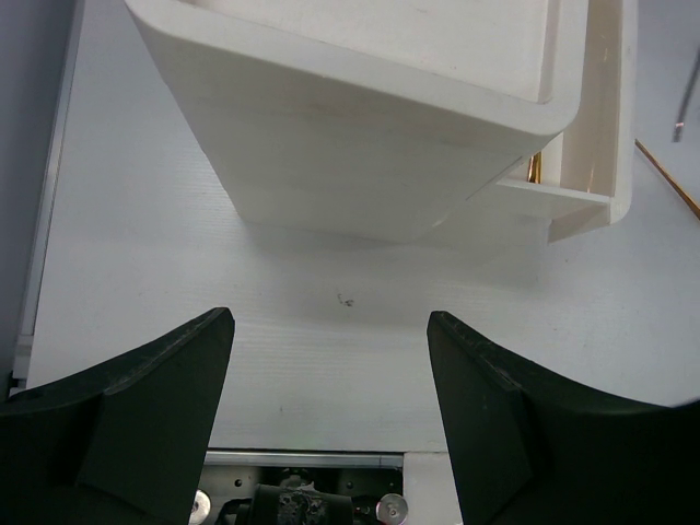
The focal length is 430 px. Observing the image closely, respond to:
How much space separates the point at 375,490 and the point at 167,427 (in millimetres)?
351

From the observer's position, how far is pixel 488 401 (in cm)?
9.0

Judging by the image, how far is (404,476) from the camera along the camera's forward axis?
1.277 feet

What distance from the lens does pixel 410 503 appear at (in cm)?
38.9

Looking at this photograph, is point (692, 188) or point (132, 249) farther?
point (692, 188)

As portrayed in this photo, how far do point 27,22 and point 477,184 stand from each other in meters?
0.43

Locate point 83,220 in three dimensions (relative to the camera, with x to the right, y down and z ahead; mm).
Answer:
(-244, -46, 396)

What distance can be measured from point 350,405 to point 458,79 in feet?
0.98

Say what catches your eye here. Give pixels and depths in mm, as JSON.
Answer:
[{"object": "box", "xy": [361, 142], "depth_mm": 213}]

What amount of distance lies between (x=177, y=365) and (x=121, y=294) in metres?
0.33

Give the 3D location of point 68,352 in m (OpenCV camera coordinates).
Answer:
(-0.248, 0.075, 0.379)

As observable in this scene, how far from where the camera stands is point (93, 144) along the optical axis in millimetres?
407

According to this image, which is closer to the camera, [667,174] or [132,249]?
[132,249]

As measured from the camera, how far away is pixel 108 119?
0.41m

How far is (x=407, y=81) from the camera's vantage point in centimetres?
16.9

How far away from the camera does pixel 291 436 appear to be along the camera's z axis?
0.39 metres

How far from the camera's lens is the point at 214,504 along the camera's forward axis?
37.8 cm

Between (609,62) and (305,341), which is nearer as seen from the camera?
(609,62)
